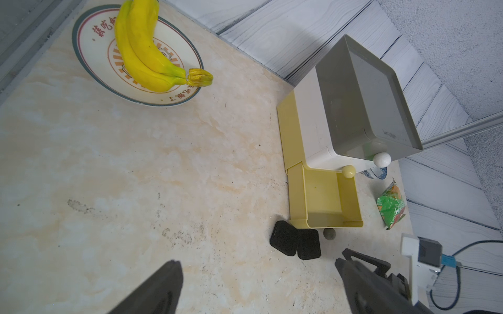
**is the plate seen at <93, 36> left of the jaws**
Yes.

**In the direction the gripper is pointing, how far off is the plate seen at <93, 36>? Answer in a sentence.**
The fingertips would draw level with the plate seen at <93, 36> after a forward move of 29.1 centimeters.

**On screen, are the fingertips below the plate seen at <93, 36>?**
Yes.

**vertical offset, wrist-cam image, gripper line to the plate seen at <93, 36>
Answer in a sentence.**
According to the wrist camera, the plate seen at <93, 36> sits relative to the claw's center line at 13.6 centimeters up.

